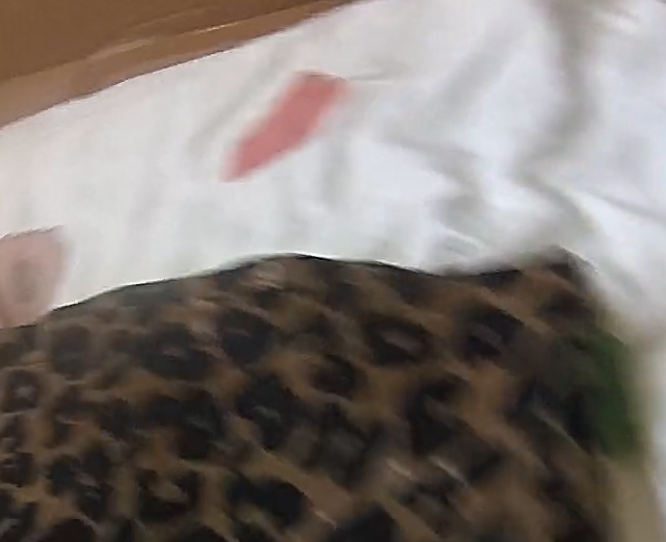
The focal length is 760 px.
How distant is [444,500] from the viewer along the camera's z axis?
21.4 cm

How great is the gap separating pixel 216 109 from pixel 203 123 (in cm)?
1.2

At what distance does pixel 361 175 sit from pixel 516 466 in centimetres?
17.8

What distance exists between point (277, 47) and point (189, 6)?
0.142 meters

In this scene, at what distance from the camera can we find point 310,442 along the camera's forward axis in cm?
24.1

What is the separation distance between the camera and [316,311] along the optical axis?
0.867ft

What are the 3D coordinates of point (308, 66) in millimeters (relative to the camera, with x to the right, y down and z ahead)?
(-14, -116, 430)

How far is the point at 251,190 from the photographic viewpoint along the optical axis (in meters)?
0.379

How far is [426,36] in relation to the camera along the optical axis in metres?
0.397

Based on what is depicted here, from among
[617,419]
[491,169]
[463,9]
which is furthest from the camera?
[463,9]

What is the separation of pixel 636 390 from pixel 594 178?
10.3 cm

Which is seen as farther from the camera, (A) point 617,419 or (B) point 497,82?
(B) point 497,82

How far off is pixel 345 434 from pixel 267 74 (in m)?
0.266

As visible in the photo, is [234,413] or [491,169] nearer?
[234,413]

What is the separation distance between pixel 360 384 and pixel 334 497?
0.125 feet

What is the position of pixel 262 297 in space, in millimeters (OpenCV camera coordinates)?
(-25, 9, 274)

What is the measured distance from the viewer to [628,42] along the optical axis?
34.6 cm

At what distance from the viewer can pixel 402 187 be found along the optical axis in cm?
33.8

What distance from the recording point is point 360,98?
0.392 meters

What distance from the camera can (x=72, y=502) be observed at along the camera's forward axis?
0.797 ft

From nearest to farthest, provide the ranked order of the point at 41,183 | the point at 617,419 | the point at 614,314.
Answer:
the point at 617,419 < the point at 614,314 < the point at 41,183

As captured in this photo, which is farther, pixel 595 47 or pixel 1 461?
pixel 595 47

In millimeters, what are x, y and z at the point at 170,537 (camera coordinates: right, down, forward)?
(-52, 82, 230)
